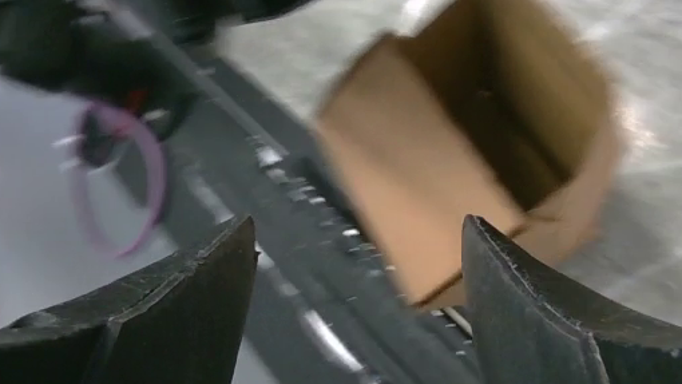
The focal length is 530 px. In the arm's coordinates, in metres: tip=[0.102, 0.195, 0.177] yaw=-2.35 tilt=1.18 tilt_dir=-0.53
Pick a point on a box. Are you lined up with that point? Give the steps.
Box: pixel (476, 115)
Spot straight below the gripper: (529, 257)
Error right in the picture ≈ -0.020 m
Error up in the picture ≈ 0.081 m
Picture right, in the arm's axes = (cos(yaw), sin(yaw)) = (cos(-2.35), sin(-2.35)) = (-0.703, -0.711)
Picture up, in the arm's axes = (-sin(yaw), cos(yaw)) = (0.711, -0.703)
Move = error right × picture right + error up × picture up = -0.020 × (-0.703, -0.711) + 0.081 × (0.711, -0.703) = (0.072, -0.043) m
Target = tip + move = (0.102, 0.195) + (0.072, -0.043) = (0.174, 0.152) m
Length of the move = √(0.072² + (-0.043)²) = 0.084 m
Lined up (within 0.02 m)? 0.084 ≥ 0.02, so no
